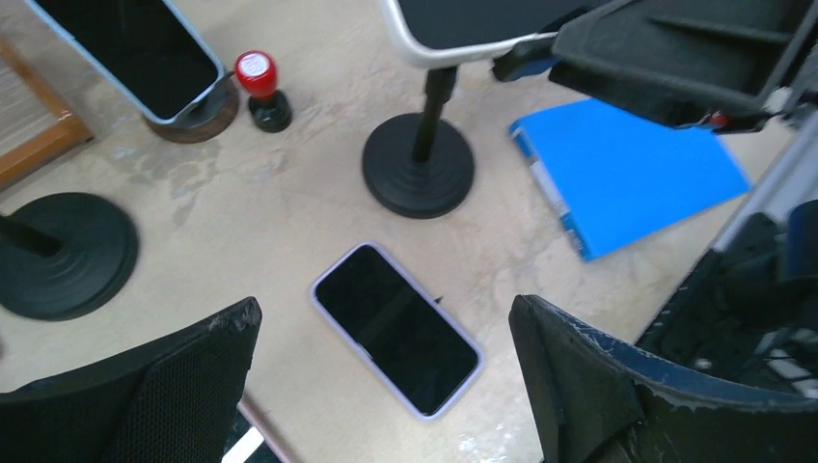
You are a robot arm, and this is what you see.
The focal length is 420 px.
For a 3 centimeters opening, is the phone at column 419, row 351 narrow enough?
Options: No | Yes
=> No
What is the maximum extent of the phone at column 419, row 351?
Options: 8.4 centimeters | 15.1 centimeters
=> 15.1 centimeters
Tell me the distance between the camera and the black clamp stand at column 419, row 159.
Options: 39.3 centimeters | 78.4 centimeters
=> 39.3 centimeters
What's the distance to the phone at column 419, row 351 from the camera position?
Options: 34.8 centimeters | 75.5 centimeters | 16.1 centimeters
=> 34.8 centimeters
